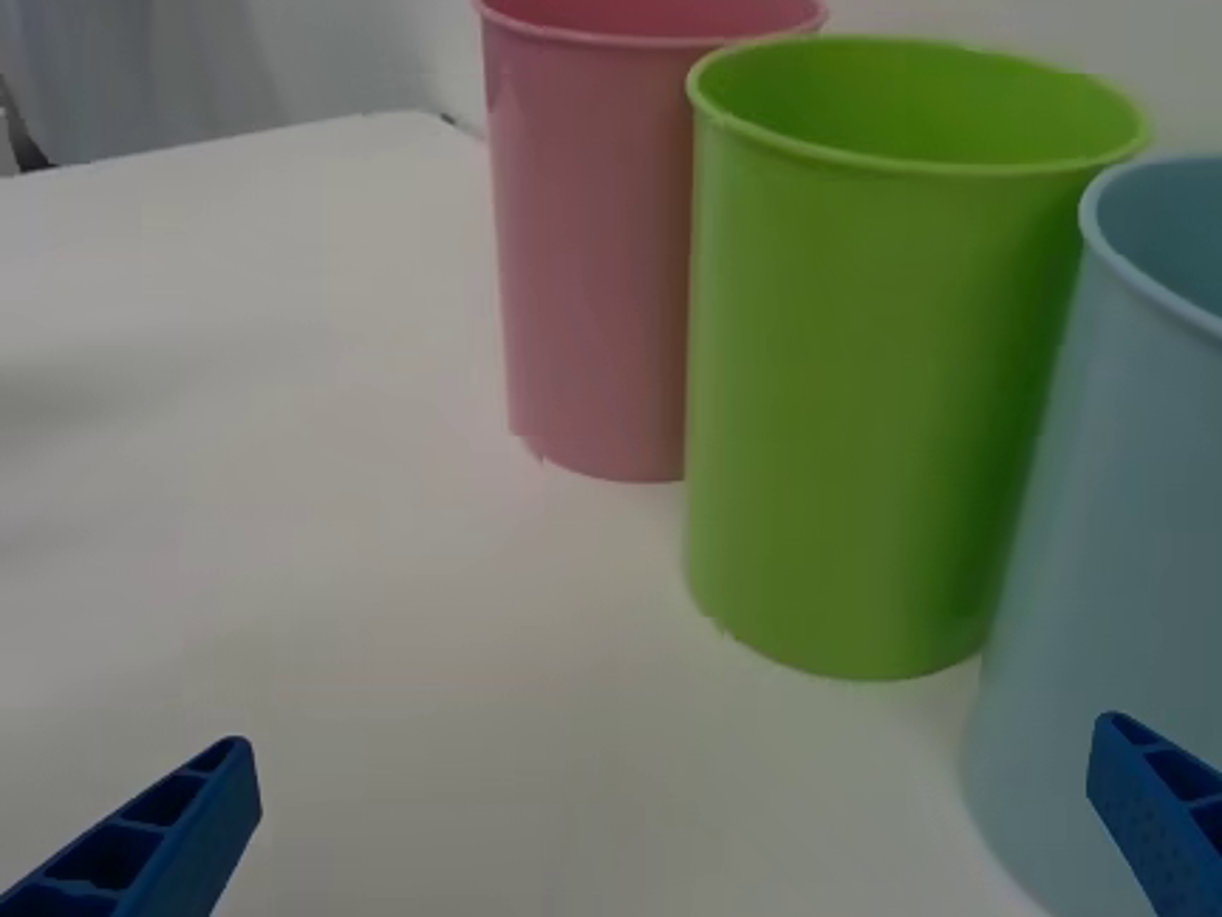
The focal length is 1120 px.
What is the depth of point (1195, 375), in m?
0.263
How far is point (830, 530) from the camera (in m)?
0.420
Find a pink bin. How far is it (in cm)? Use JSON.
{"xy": [592, 131], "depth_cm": 46.7}
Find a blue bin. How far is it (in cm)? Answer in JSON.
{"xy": [1189, 513], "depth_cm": 27.9}
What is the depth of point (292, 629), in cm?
46.8
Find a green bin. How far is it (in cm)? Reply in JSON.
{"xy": [878, 287], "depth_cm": 36.0}
